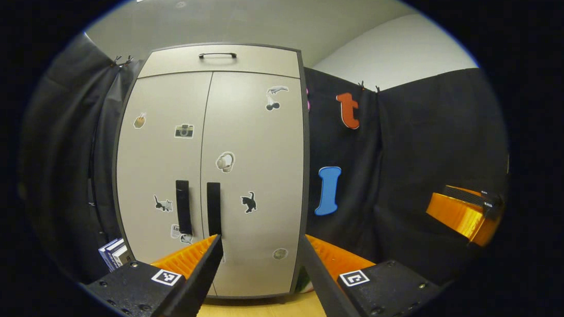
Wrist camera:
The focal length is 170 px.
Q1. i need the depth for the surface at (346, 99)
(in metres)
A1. Around 0.960 m.

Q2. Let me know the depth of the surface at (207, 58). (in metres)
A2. I'd estimate 0.359 m.

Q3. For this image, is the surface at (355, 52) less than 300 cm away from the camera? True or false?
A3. true

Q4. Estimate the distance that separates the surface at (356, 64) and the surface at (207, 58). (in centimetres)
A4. Roughly 171.9 cm.

